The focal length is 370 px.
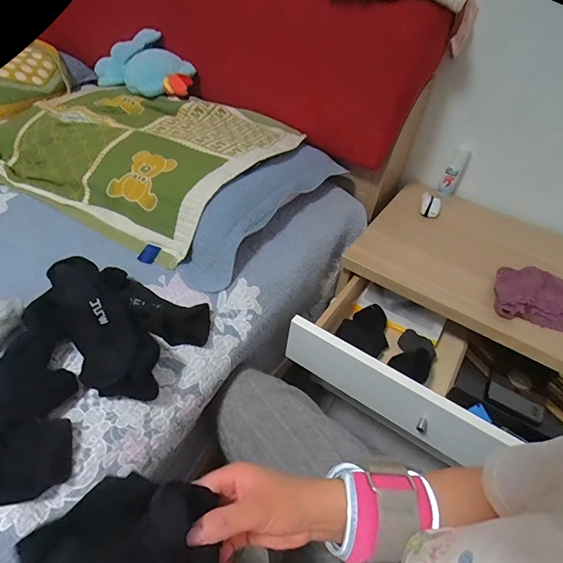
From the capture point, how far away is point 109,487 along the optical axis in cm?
26.4

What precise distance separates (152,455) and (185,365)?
0.113 m

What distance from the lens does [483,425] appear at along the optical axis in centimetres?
50.8

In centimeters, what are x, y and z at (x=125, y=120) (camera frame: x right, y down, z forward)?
(-32.0, -33.0, 76.0)

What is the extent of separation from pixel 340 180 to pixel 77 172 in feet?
1.736

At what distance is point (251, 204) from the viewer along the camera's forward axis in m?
0.623

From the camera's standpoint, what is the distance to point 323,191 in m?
0.776

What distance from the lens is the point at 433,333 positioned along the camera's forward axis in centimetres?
70.9

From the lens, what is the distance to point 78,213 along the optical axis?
2.213 ft

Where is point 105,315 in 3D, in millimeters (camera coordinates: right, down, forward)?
(-225, 43, 475)

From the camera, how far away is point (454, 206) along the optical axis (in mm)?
850

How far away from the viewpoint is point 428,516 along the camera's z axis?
32.2cm

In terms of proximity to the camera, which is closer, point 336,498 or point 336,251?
point 336,498

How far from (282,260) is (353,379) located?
9.13 inches

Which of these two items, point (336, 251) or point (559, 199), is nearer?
point (336, 251)

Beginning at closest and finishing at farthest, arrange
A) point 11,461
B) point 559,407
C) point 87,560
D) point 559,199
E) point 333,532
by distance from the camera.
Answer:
1. point 87,560
2. point 333,532
3. point 11,461
4. point 559,407
5. point 559,199

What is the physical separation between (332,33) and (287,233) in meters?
0.401

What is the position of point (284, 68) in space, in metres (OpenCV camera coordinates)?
(0.008, -0.509, 0.886)

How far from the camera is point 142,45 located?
851mm

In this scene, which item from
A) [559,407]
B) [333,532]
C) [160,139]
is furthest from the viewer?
[160,139]

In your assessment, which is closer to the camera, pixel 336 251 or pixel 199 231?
pixel 199 231

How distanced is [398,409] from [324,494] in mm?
295

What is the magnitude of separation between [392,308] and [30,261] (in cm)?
65.7
